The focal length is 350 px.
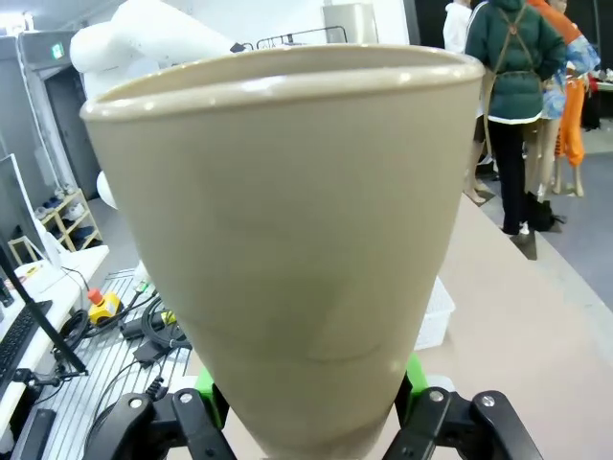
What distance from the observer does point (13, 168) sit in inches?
26.07

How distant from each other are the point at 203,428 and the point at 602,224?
273.2cm

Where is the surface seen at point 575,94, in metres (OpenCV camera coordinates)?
(1.818, -1.012, 1.717)

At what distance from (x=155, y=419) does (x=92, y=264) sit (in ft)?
3.761

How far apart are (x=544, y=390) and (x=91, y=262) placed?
4.084 ft

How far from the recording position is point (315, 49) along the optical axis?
0.316 ft

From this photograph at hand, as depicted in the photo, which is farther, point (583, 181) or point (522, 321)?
point (583, 181)

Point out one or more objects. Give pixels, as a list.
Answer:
- held cup [298,241]

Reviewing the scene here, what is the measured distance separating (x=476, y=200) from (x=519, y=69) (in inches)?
46.60

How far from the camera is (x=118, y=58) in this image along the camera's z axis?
0.573m

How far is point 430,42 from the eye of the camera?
3249 millimetres

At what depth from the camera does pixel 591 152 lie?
2.800m

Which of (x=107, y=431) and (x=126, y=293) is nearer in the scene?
(x=107, y=431)

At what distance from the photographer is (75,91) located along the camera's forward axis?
136.18 inches

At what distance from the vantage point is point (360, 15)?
3.169 m

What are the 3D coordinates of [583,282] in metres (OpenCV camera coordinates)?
(1.513, 0.214, 1.484)

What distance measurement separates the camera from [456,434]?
0.276ft

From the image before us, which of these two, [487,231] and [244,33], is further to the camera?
[244,33]
